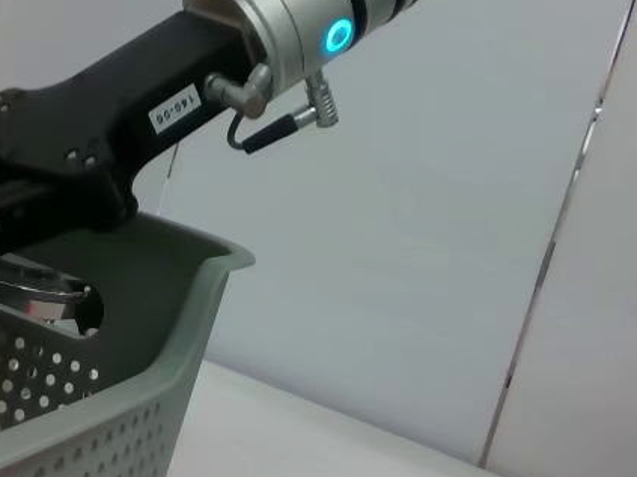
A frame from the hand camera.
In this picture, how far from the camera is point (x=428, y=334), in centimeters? 85.9 centimeters
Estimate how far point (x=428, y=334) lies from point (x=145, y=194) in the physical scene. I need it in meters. 0.320 meters
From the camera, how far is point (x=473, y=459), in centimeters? 84.8 centimeters
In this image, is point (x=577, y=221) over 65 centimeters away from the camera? yes
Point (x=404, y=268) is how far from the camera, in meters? 0.865 meters
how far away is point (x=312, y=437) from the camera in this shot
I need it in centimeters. 77.7 centimeters
